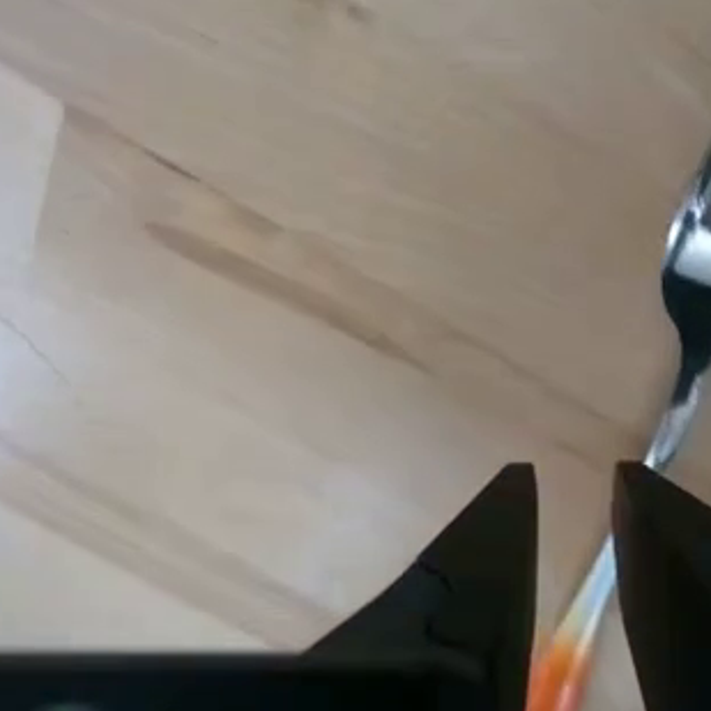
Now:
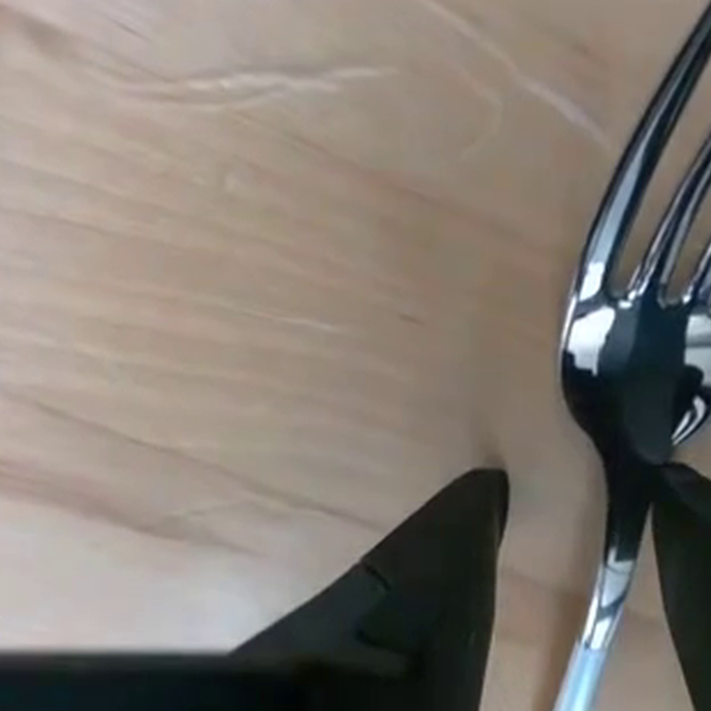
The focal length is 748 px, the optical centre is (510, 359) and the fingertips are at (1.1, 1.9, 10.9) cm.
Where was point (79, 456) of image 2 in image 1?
[332, 284]
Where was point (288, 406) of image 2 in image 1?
[475, 269]
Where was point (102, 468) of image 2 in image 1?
[344, 293]
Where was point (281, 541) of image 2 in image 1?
[451, 369]
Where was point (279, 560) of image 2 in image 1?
[448, 383]
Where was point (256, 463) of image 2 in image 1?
[445, 306]
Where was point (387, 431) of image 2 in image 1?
[536, 294]
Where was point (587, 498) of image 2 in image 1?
[664, 361]
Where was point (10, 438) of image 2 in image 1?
[292, 264]
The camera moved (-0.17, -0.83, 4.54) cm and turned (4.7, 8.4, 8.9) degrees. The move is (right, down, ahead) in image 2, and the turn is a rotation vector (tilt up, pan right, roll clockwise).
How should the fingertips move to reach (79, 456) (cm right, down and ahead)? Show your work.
In image 1: (332, 284)
Lens distortion: small
Corrected for the turn = (332, 284) rotated by (-4.7, -8.4, -8.9) degrees = (207, 382)
Parallax in x = 207 - 79 = 128 px
Pixels from centre = 207 - 510 = -303 px
Depth = (focal length * move right - pixels from centre * move ahead) / parallax = (748 * (-0.17) - (-303) * 4.54) / 128 = (-127.16 - (-1375.62)) / 128 = 1248.46 / 128 = 9.8 cm
Right of the camera = (x - centre x) * depth / focal length = (79 - 510) * 9.8 / 748 = -5.6 cm
Down from the camera = (y - centre y) * depth / focal length = (456 - 359) * 9.8 / 748 = 1.3 cm
From the fingertips = (right, down, depth) - fingertips = (-5.6, 1.3, 9.8) - (1.1, 1.9, 10.9) = (-6.7, -0.6, -1.1) cm
If I closed now, would that point be between the fingertips? no
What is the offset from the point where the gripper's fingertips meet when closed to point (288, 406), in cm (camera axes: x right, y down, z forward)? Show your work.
In image 1: (475, 269)
Lens distortion: small
Corrected for the turn = (475, 269) rotated by (-4.7, -8.4, -8.9) degrees = (355, 345)
Parallax in x = 355 - 288 = 67 px
Pixels from centre = 355 - 510 = -155 px
Depth = (focal length * move right - pixels from centre * move ahead) / parallax = (748 * (-0.17) - (-155) * 4.54) / 67 = (-127.16 - (-703.7)) / 67 = 576.54 / 67 = 8.6 cm
Right of the camera = (x - centre x) * depth / focal length = (288 - 510) * 8.6 / 748 = -2.6 cm
Down from the camera = (y - centre y) * depth / focal length = (406 - 359) * 8.6 / 748 = 0.5 cm
From the fingertips = (right, down, depth) - fingertips = (-2.6, 0.5, 8.6) - (1.1, 1.9, 10.9) = (-3.7, -1.4, -2.3) cm
If I closed now, would that point be between the fingertips? no
